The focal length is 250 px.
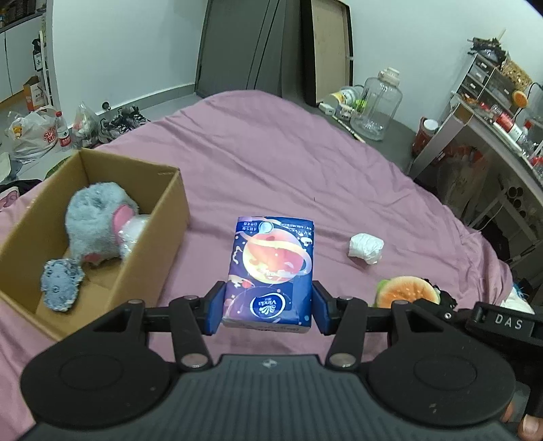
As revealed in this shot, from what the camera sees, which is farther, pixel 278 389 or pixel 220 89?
pixel 220 89

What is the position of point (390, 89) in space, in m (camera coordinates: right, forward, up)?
(0.343, 0.576, 0.386)

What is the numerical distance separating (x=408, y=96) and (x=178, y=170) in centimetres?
98.4

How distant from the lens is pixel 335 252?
340 mm

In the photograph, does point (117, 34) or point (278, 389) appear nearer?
point (278, 389)

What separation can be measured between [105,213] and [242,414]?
25.3 centimetres

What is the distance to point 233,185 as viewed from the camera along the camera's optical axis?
0.379 m

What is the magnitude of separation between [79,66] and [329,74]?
3.793ft

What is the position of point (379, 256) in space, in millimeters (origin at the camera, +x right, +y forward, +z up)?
(153, 325, -42)

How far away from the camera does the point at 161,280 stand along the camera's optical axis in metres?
0.240

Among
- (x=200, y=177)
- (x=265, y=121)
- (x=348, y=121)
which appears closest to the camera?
(x=200, y=177)

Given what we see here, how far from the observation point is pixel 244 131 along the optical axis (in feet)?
1.567

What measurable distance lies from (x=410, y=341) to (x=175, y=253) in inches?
10.94

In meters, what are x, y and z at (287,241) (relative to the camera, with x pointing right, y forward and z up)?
(0.011, 0.145, -0.008)

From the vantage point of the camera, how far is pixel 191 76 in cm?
142.2

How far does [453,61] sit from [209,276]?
41.95 inches

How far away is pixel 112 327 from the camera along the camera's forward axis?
0.076 metres

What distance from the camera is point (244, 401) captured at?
1.79 inches

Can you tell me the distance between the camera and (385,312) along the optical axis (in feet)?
0.299

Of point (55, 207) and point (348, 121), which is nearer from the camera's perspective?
point (55, 207)

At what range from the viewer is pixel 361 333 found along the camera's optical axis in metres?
0.073

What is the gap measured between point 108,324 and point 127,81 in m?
1.496

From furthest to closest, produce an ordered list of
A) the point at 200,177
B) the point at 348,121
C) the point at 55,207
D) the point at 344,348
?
the point at 348,121, the point at 200,177, the point at 55,207, the point at 344,348
